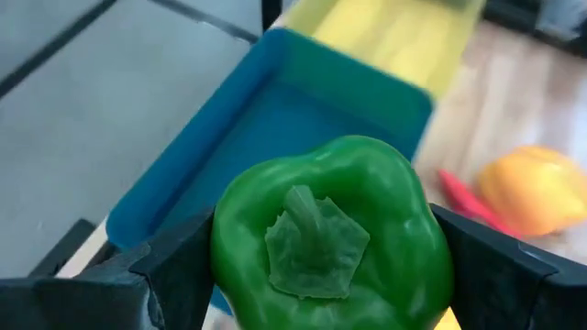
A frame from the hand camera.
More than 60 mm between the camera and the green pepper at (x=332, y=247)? Yes.
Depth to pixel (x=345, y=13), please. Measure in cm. Estimated at 40.4 cm.
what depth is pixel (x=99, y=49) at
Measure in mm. I'd estimate 1422 mm.
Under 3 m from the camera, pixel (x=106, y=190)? Yes.
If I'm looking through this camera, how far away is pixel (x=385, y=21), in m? About 0.403 m from the camera.
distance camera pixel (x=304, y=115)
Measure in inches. Maybe 13.0 in.
